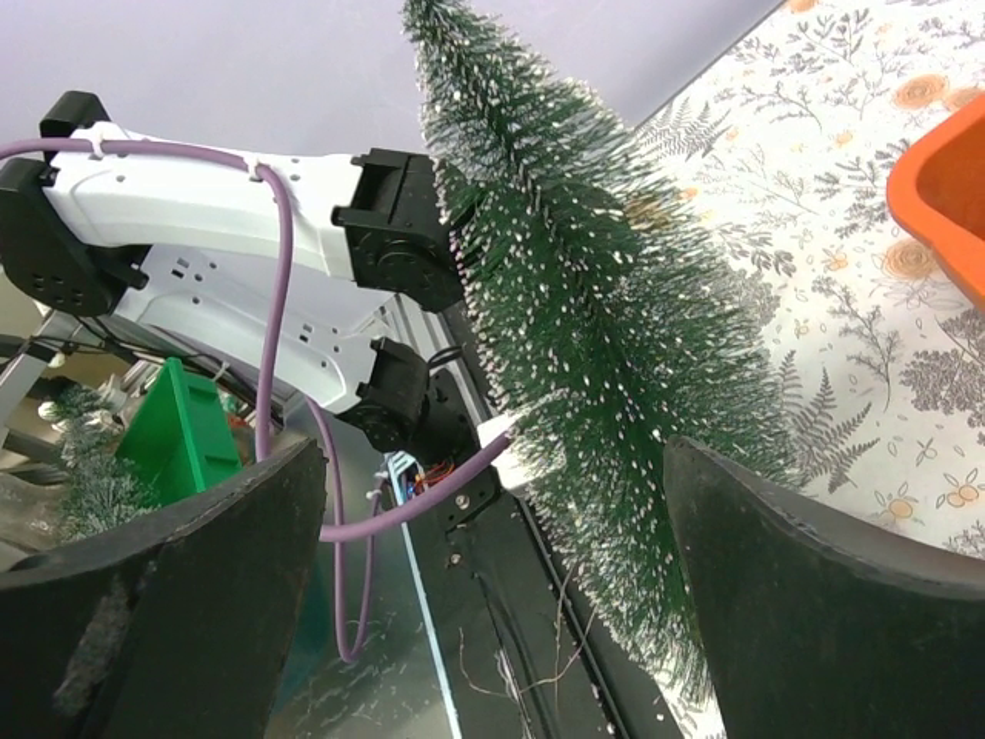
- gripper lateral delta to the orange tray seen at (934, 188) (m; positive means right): 0.279
